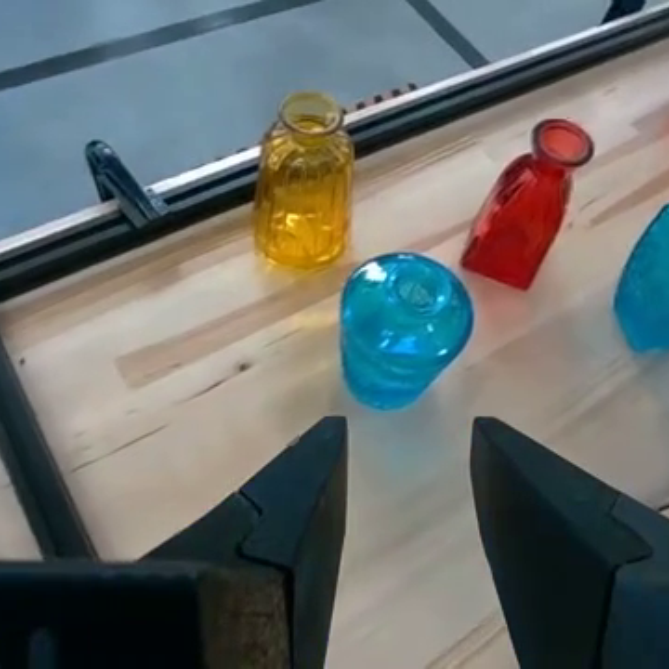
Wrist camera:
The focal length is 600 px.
the red vase at pixel (517, 223) width (real) (cm): 4.5
line length the yellow vase at pixel (307, 151) to the red vase at pixel (517, 223) (cm): 14.1
the yellow vase at pixel (307, 151) width (cm): 5.4
